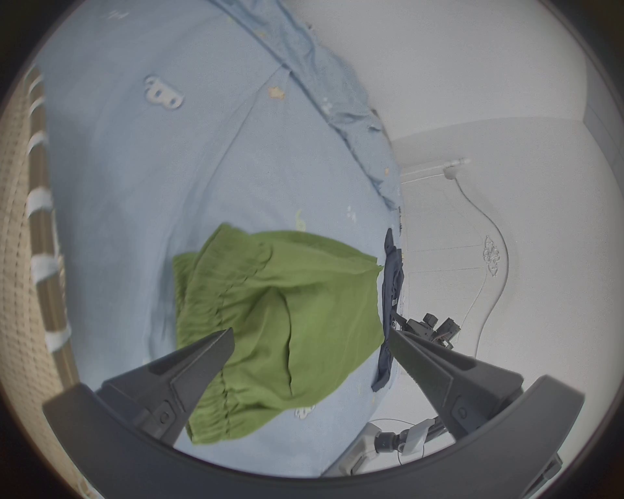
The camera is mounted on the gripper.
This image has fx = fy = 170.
How much distance separates the camera from the spot at [438, 173]? In mm, please. Number only. 967
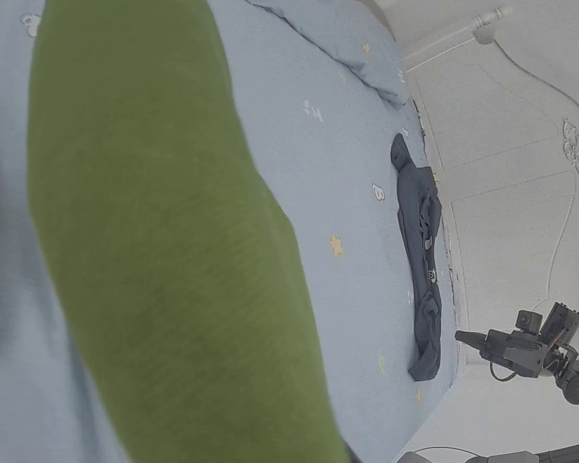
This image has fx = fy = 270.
How much distance separates the camera from the spot at [465, 426]? In mm, please. Number only. 755
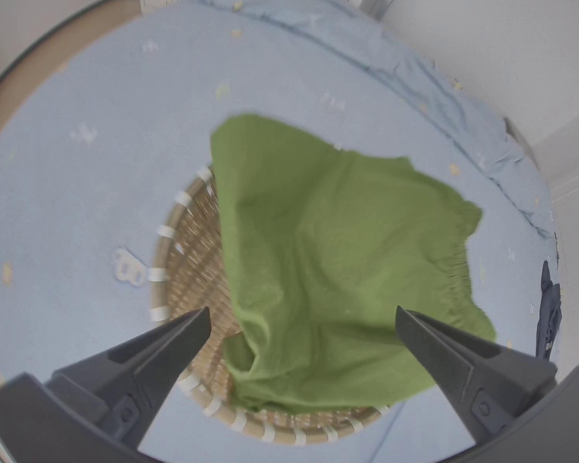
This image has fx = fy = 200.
How much distance separates the camera from the spot at [239, 207]? In mm, please. Number only. 119
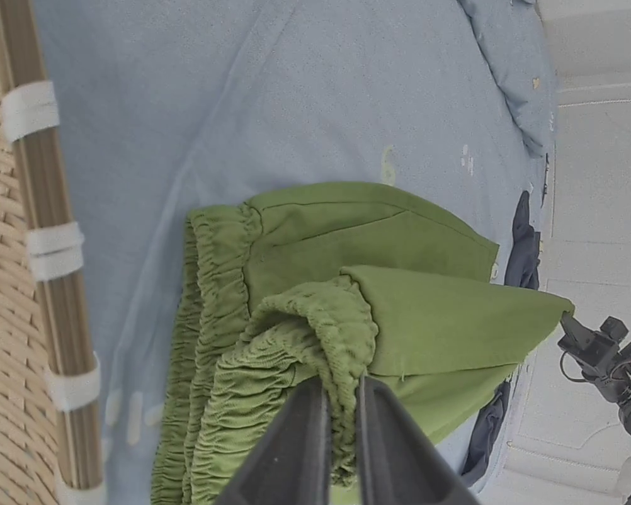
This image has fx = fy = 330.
How much distance separates the camera from the spot at [371, 160]? In mm, please. Number only. 238
